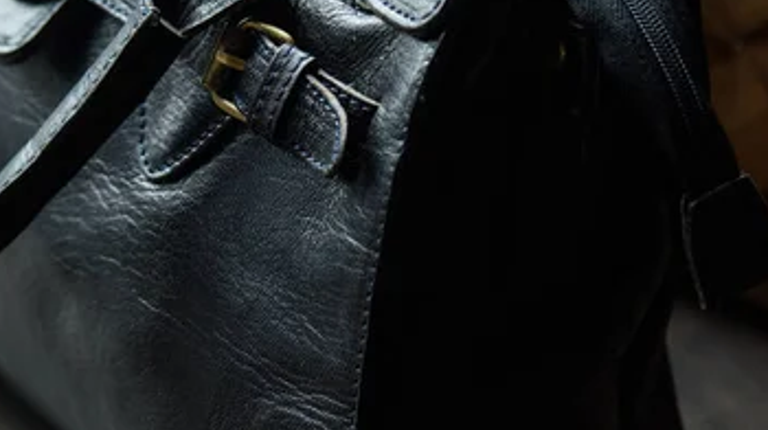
Query: From the camera's point of view, is the brass buckle at [238, 64] more than 0.5 m away? True or false?
Result: true
Query: From the camera's point of view, is the spot at [635, 415] more than 0.43 m away? True or false?
Result: true
Query: From the camera's point of view, is the spot at [189, 200] more than 1.5 m away? True or false?
Result: false
